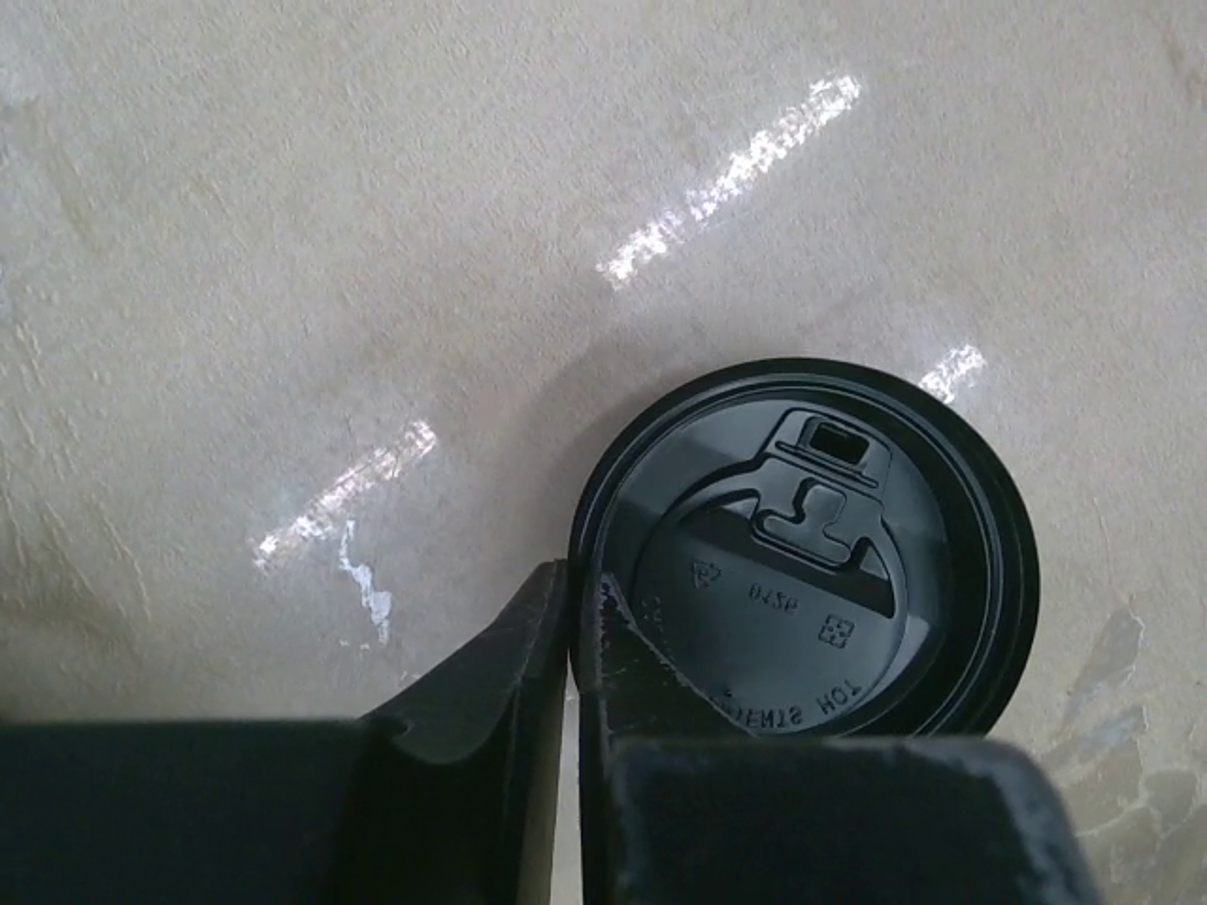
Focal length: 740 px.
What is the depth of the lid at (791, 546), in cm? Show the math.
Actual size ≈ 9.1 cm
Endpoints: (572, 546), (1034, 546)
Apparent size = 1034 - 572 = 462 px
Depth = focal length × actual size / apparent size = 740 × 9.1 / 462 = 14.6 cm
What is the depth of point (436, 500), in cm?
16.8
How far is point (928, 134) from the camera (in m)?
0.163
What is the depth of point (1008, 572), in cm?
14.5
